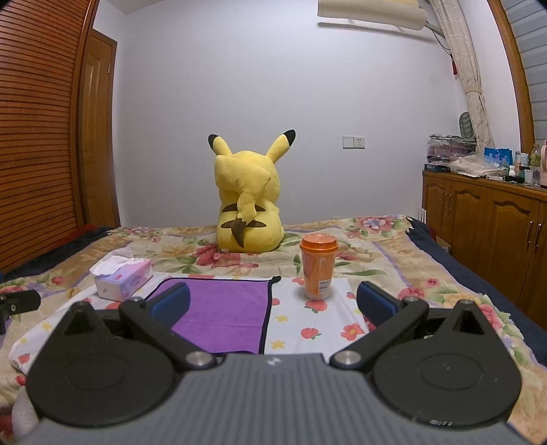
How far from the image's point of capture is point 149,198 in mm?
1880

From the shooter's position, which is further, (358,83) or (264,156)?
(358,83)

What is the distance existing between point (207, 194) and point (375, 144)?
130.6cm

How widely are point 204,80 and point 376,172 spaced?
1.462 metres

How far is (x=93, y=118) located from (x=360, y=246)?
2030 millimetres

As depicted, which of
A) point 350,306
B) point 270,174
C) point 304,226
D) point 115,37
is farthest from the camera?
point 115,37

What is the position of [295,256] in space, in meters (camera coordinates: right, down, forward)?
(0.066, 0.103, 0.812)

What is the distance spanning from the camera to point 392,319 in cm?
7.3

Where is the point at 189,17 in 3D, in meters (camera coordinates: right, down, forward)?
(-0.717, -1.731, 1.489)

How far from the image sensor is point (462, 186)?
1.210m

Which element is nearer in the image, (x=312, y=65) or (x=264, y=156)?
(x=264, y=156)

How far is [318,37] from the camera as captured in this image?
1.522m

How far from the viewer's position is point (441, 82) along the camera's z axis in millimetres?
1503

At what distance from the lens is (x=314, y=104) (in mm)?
1663

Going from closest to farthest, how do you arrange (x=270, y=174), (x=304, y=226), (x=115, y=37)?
(x=270, y=174) < (x=304, y=226) < (x=115, y=37)

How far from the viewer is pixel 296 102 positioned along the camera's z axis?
65.57 inches

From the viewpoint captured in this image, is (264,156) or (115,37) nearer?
(264,156)

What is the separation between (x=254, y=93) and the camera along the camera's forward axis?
1.660m

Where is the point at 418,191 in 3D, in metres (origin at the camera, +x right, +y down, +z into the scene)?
(1.126, -0.263, 1.757)

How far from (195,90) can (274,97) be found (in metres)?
0.607

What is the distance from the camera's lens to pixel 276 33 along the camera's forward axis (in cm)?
152.7

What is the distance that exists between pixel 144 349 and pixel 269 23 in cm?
215.2

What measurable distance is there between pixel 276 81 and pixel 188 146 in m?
0.814
